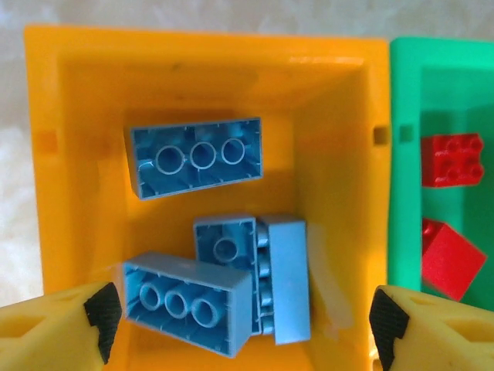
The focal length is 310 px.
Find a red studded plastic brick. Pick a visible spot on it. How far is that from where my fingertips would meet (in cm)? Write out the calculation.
Where the fingertips would meet: pixel (244, 299), depth: about 9.4 cm
Red studded plastic brick: pixel (450, 156), depth: about 17.9 cm
Forward = object depth - fingertip depth = 17.9 - 9.4 = 8.5 cm
Right of the fingertips: about 12.4 cm
Down from the fingertips: about -5.3 cm
Total distance = sqrt(forward^2 + right^2 + down^2) = sqrt(8.5^2 + 12.4^2 + (-5.3)^2) = 15.9 cm
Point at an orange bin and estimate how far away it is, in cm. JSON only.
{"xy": [318, 92], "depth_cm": 13.7}
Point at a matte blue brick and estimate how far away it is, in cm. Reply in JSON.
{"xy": [194, 301], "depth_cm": 13.0}
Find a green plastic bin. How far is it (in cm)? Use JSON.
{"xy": [441, 77], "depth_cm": 12.7}
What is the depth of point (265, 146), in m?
0.179
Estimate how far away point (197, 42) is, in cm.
9.6
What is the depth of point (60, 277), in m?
0.094
